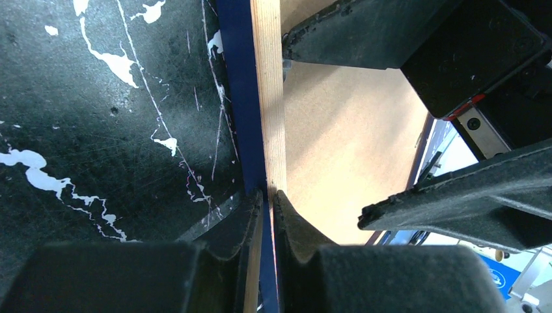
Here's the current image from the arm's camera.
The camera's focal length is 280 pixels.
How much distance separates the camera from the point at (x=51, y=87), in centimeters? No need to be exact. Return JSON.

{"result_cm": 8}

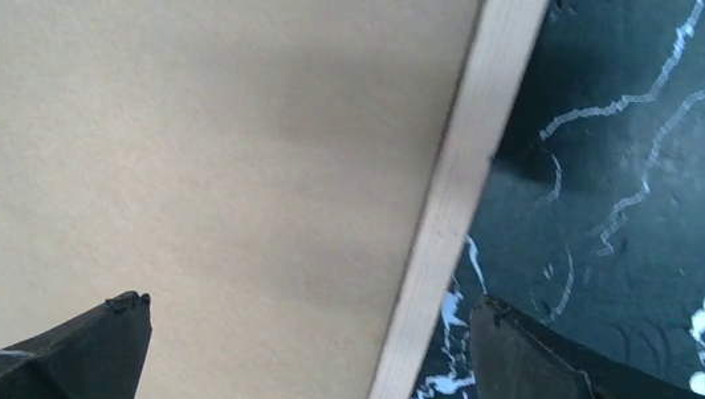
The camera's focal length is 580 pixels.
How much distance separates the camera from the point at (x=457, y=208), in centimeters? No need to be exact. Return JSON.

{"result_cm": 19}

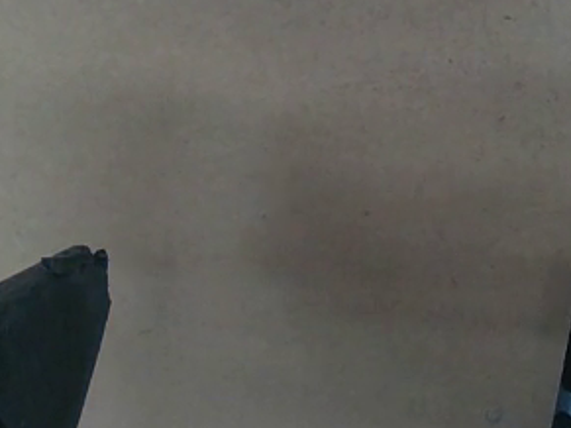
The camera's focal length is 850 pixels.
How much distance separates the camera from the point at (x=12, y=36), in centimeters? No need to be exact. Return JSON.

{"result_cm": 19}

